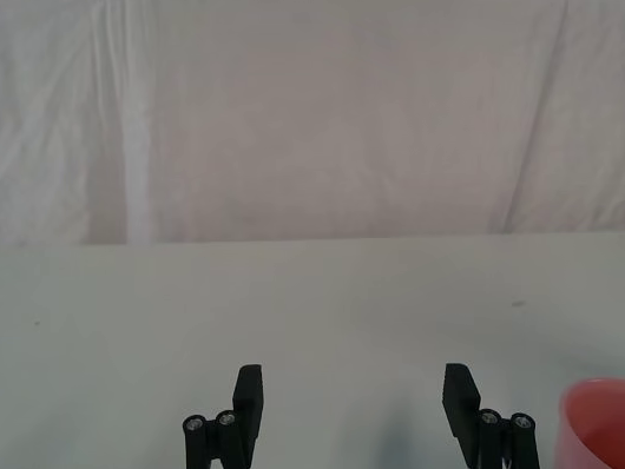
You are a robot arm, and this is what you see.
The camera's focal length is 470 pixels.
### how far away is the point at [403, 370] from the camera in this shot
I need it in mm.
That's 377 millimetres.

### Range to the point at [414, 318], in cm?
The camera is 43.8 centimetres from the point at [414, 318].

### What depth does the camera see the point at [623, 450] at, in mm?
I'd say 270 millimetres.

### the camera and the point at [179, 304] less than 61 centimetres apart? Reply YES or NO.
YES.

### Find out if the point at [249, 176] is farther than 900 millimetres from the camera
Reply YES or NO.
NO.

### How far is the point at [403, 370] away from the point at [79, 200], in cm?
Straight line: 44.2 centimetres.

